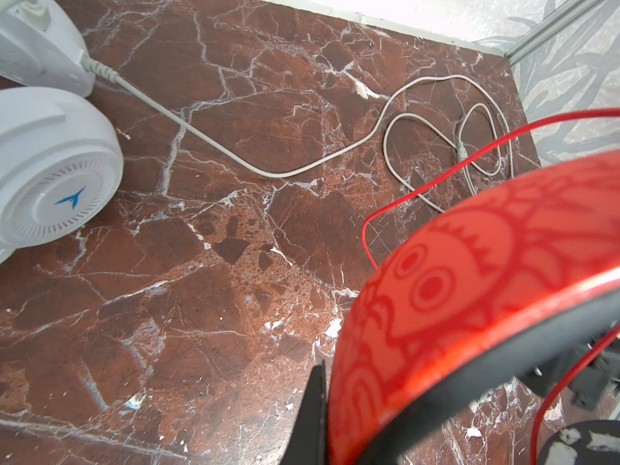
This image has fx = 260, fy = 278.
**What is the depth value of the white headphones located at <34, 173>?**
14.2cm.

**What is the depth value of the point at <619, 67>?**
44.1cm.

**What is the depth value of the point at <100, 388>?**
20.4cm.

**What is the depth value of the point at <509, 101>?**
50.8cm.

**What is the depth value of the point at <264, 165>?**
28.2cm.

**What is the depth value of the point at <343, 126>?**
33.1cm.

